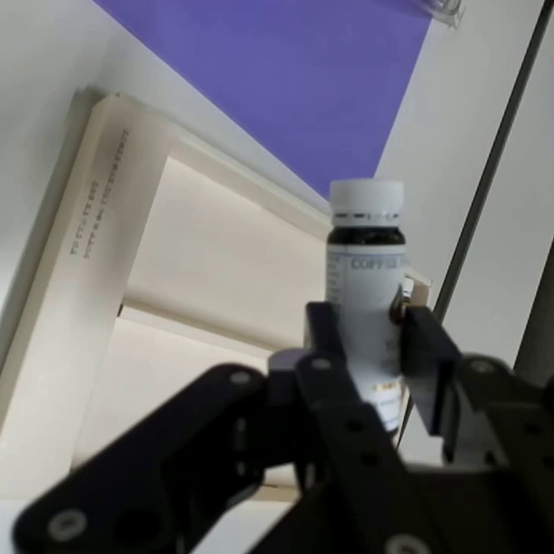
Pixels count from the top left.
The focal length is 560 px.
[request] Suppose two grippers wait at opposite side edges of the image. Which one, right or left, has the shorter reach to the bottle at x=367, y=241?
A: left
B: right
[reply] B
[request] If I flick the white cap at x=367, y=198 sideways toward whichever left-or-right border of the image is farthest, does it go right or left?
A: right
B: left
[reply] B
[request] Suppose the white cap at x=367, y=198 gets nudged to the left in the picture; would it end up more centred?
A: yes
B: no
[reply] A
